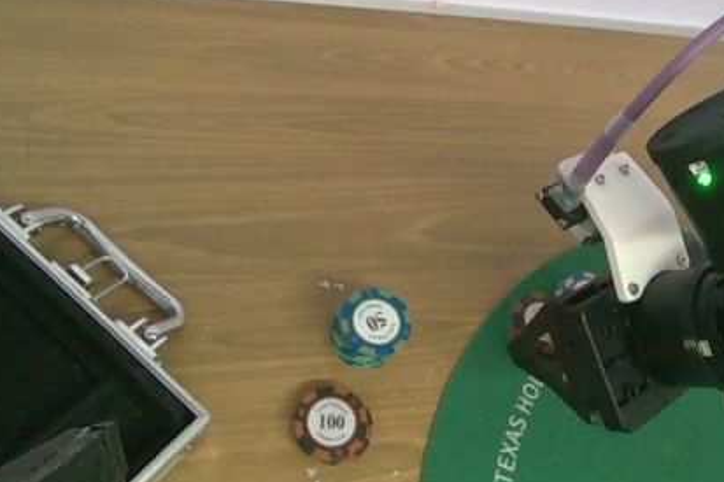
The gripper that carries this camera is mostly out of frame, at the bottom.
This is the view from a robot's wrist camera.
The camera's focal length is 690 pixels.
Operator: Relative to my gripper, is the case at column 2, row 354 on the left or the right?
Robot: left
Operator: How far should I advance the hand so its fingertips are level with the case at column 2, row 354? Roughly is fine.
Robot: 20cm
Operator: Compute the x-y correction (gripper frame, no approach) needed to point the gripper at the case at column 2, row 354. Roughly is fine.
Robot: left by 21cm and down by 13cm
